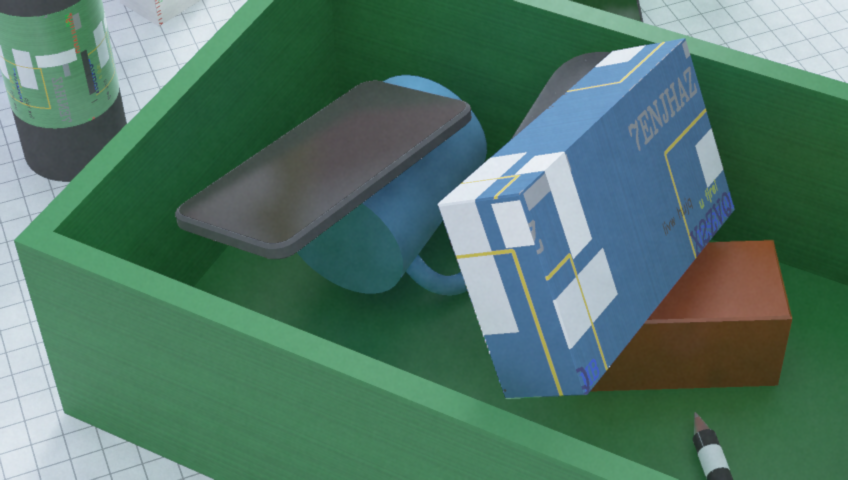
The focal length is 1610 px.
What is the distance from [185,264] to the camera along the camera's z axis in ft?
2.680

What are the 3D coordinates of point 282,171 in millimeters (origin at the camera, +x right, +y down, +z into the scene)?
(-65, -32, 744)

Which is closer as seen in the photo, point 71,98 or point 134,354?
point 134,354

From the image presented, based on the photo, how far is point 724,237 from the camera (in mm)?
843

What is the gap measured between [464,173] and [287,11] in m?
0.124

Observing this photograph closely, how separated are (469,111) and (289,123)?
0.446 ft

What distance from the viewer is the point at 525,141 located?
668 mm

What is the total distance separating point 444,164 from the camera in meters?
0.796

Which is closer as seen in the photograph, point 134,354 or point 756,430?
point 134,354

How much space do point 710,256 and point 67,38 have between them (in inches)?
13.55

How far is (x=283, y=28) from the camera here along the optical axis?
0.829 m

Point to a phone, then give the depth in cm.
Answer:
(322, 169), 74.1 cm

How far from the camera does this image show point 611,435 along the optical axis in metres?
0.760

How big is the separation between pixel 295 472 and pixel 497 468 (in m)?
0.117

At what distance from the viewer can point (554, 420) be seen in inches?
30.21

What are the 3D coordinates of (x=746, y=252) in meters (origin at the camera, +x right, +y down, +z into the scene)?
(0.155, 0.006, 0.772)

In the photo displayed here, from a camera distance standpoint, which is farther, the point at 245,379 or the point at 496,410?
the point at 245,379

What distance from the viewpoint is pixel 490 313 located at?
63.6 cm
